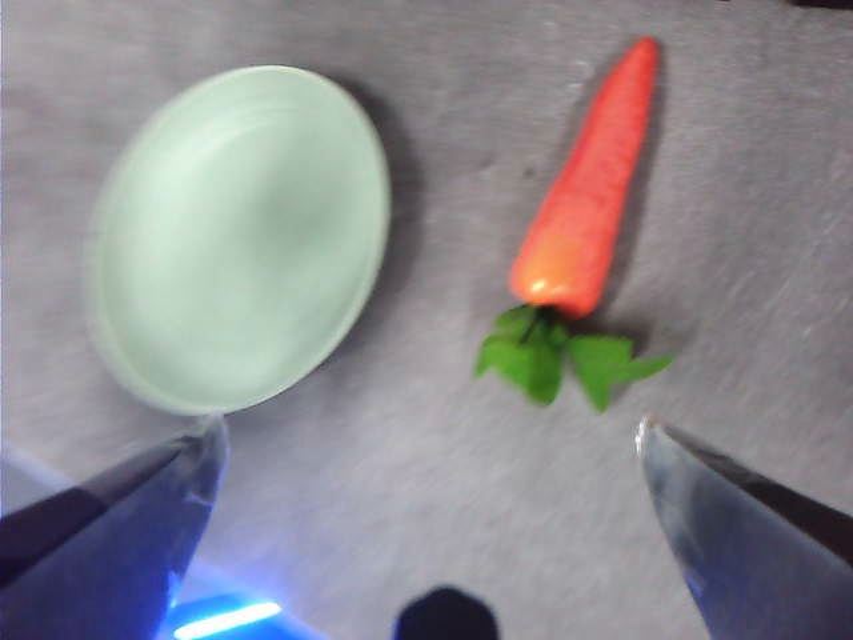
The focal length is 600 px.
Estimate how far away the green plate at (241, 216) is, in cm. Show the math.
True size ≈ 20.2 cm
Edges: (239, 70), (239, 408)
Apparent size = 408 − 70 = 338 px
Depth = focal length × true size / apparent size = 600 × 20.2 / 338 = 35.9 cm
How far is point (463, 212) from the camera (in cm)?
32.2
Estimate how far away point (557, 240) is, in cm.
26.2
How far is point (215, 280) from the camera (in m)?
0.372
